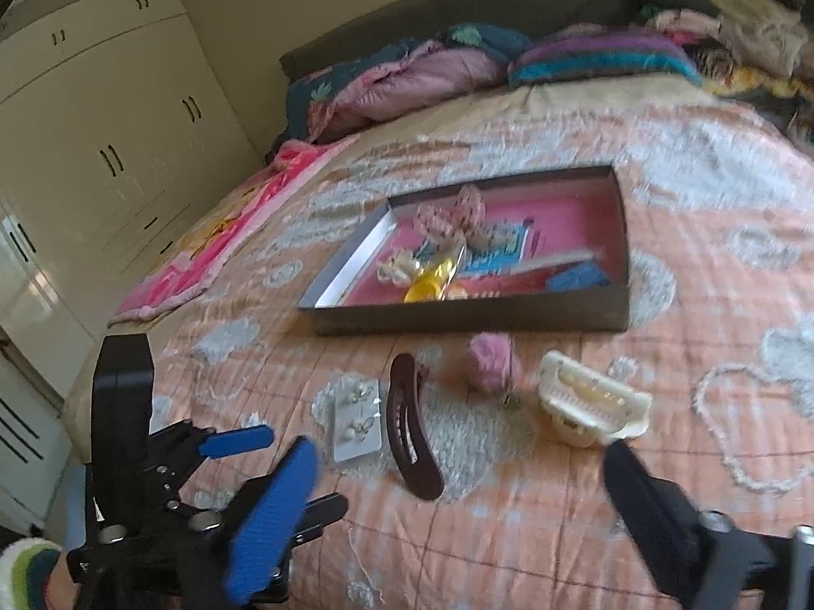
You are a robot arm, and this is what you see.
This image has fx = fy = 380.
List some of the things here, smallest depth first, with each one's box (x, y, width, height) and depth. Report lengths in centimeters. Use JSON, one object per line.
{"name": "brown hair clip", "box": [386, 353, 58, 148], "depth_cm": 23.0}
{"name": "pink pom-pom", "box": [467, 333, 54, 62], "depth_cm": 24.2}
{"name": "white earring card", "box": [333, 379, 49, 84], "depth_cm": 25.6}
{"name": "blue packet", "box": [545, 261, 65, 31], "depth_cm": 26.4}
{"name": "pink blanket", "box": [110, 136, 247, 189], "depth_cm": 73.7}

